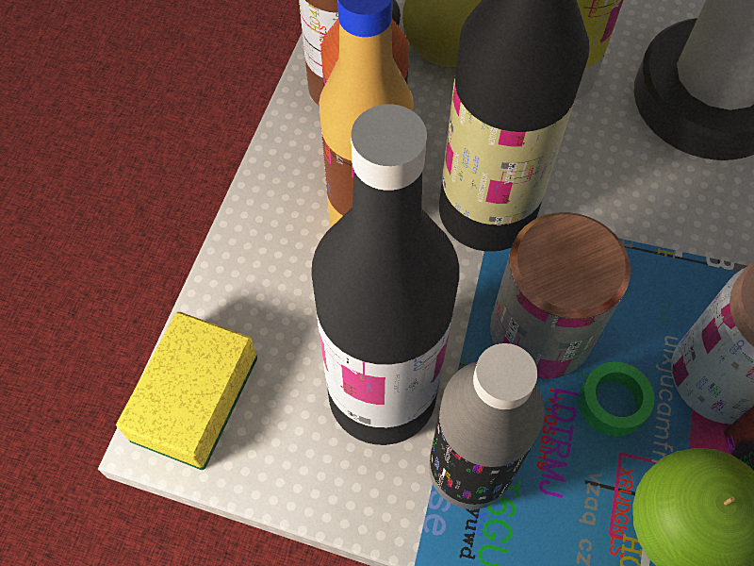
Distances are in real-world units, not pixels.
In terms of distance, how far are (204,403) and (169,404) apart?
0.077ft

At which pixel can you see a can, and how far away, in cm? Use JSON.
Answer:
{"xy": [560, 290], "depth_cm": 52.5}

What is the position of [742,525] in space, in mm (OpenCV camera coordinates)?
(208, 138, 498)

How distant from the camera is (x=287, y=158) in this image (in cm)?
70.3

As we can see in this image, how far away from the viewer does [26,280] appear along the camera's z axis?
156.1 centimetres

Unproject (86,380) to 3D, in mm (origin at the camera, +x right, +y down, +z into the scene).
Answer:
(-491, 165, 1477)

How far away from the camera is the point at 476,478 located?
1.658ft

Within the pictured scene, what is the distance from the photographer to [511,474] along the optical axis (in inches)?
20.15

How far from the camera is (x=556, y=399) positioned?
0.610m

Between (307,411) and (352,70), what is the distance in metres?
0.238

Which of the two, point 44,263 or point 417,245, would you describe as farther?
point 44,263

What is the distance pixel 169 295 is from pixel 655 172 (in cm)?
104.1

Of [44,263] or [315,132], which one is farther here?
[44,263]

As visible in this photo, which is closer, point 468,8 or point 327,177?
point 327,177

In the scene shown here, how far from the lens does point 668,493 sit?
0.514 meters

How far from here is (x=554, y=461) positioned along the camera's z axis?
1.936 ft

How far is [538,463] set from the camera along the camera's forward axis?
1.934ft

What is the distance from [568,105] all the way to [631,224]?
0.593ft
